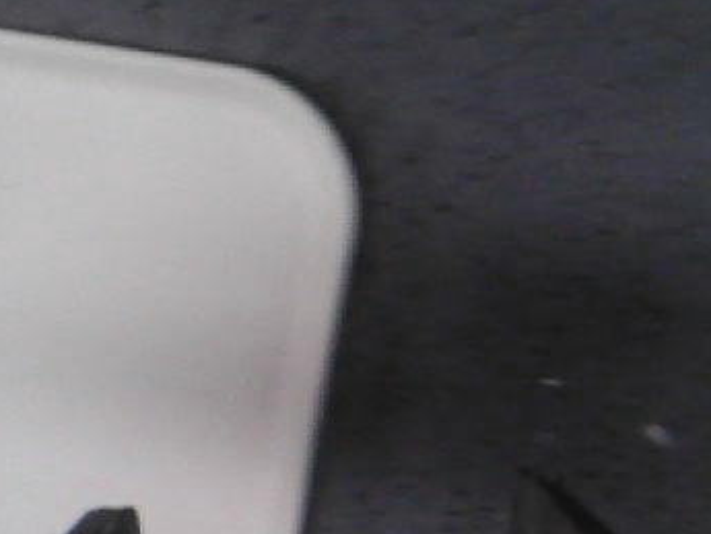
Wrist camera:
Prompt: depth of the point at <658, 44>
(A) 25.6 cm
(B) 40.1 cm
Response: A

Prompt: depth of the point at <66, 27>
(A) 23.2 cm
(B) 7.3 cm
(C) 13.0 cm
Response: A

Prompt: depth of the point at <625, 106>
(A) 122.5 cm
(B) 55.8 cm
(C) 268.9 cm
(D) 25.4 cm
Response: D

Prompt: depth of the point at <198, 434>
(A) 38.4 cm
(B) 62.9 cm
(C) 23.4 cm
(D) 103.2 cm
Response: C

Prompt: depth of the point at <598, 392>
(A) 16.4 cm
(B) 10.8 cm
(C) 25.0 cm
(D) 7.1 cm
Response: C

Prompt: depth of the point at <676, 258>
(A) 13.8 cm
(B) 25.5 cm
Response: B

